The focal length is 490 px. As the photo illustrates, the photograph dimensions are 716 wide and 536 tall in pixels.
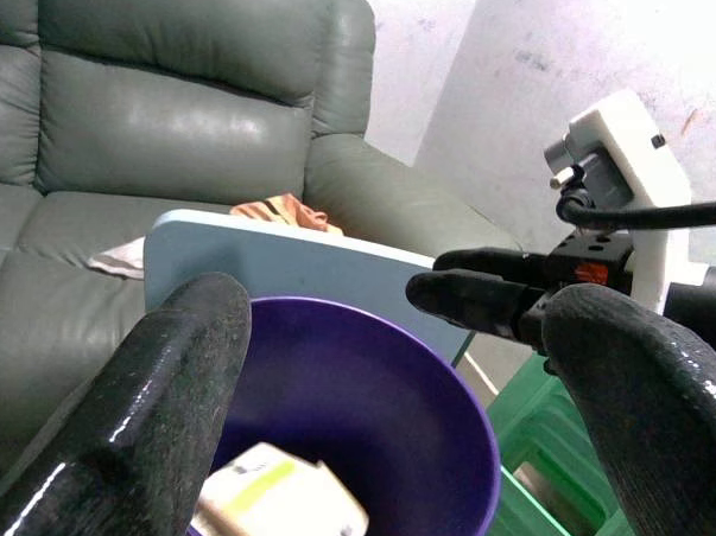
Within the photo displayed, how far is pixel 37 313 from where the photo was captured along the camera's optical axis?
1.892ft

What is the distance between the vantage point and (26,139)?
846 mm

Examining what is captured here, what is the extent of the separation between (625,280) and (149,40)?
95.0cm

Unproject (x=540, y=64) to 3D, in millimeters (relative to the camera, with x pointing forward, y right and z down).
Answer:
(1172, 456, -508)

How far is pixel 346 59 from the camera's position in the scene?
110.1cm

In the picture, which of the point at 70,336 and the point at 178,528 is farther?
the point at 70,336

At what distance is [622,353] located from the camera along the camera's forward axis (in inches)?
3.00

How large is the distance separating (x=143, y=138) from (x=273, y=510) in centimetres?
70.3

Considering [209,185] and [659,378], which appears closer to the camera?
[659,378]

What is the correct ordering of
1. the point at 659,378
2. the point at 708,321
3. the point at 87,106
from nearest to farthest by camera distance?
the point at 659,378 → the point at 708,321 → the point at 87,106

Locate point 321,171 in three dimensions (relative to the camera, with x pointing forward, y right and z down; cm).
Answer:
(103.5, -7.9, -21.0)

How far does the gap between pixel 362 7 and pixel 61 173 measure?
0.770 metres

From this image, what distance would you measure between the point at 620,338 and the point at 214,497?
491mm

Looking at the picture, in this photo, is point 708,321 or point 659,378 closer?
point 659,378

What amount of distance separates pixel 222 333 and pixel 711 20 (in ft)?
3.702

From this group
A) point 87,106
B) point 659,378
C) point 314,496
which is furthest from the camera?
point 87,106

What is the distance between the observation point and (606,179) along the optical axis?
6.19 inches

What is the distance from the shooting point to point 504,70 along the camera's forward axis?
4.175 feet

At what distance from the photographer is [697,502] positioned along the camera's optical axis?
2.39 inches

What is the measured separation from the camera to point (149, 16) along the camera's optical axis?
2.815 feet

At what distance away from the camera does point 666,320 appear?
77mm

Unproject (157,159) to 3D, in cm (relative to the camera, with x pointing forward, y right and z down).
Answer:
(89.6, -37.5, -20.4)
